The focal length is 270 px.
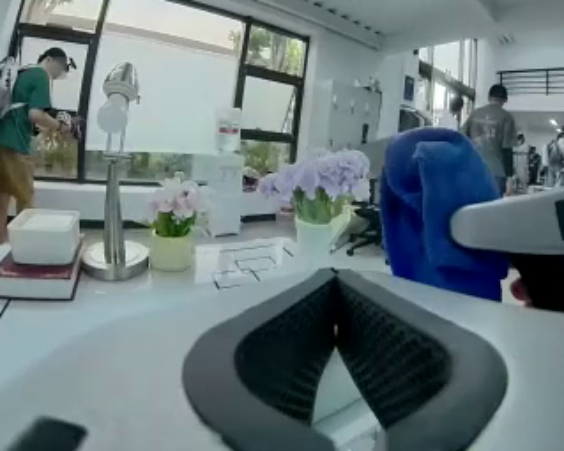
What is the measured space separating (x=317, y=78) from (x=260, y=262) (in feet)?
10.665

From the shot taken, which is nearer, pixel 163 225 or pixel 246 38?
pixel 163 225

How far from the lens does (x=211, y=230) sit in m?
2.878

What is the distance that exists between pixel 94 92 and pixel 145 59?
66.1 cm

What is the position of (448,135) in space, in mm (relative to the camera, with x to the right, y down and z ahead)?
(109, -54, 146)

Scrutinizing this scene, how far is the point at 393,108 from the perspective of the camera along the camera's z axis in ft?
12.954

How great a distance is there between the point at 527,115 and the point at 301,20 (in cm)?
725.1

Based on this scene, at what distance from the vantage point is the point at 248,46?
287.3cm

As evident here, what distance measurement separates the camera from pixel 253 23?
9.102ft

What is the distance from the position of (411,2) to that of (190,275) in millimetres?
3514

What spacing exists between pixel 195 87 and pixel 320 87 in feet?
5.073

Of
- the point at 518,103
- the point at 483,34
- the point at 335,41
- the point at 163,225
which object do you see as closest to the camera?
the point at 163,225

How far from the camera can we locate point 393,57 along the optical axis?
11.921ft

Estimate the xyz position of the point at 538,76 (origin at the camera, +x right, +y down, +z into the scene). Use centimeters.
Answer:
(707.3, -363.1, 448.7)

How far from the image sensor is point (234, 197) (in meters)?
2.827

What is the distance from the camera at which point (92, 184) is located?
2.690 m

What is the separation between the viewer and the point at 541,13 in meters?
1.377

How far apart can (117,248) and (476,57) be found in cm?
852.6

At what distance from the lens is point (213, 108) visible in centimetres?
301.6

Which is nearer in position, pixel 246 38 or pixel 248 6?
pixel 248 6

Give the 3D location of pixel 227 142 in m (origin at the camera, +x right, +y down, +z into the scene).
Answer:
(-0.575, -0.818, 2.640)

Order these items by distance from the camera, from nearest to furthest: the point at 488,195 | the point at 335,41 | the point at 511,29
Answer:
the point at 488,195, the point at 511,29, the point at 335,41

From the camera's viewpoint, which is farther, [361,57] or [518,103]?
[518,103]
